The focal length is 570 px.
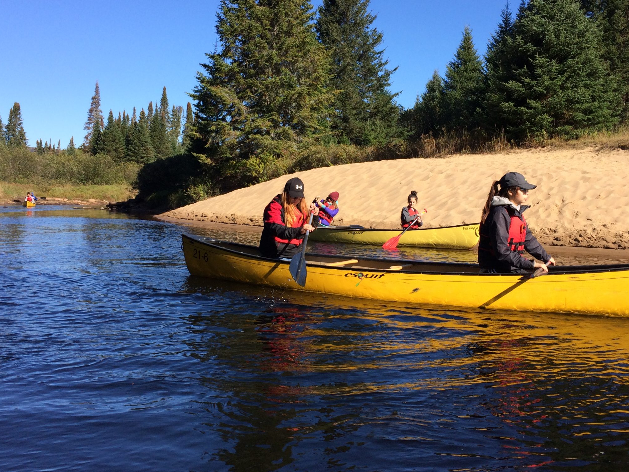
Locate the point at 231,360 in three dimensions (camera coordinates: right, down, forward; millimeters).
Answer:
(-837, 1257, 5825)

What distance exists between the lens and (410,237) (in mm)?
15061

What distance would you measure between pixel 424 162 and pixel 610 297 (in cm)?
1633

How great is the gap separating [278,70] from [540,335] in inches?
1257

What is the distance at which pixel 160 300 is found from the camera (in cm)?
882

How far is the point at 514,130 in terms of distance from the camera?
2315cm

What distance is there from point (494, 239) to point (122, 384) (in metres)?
4.55

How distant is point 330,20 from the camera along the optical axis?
141 ft

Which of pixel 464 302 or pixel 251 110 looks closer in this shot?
pixel 464 302

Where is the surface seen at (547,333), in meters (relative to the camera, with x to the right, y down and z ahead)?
(2.79, 1.17, 6.80)

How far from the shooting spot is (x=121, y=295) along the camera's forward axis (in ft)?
30.3

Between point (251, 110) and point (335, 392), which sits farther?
point (251, 110)

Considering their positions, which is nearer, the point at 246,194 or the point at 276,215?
the point at 276,215

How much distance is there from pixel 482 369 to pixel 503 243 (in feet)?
6.43

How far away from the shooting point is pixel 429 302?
8076 mm

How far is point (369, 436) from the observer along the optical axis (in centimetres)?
407

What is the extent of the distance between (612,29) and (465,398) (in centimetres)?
3400

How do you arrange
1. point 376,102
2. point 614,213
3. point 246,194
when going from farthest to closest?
point 376,102, point 246,194, point 614,213

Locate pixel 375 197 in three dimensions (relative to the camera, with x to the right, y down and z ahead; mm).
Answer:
(2301, -1468, 21460)

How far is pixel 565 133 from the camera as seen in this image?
22016mm

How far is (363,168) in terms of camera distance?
81.4 ft

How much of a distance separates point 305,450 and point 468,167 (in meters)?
18.1

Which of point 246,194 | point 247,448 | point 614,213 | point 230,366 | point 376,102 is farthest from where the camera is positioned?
point 376,102
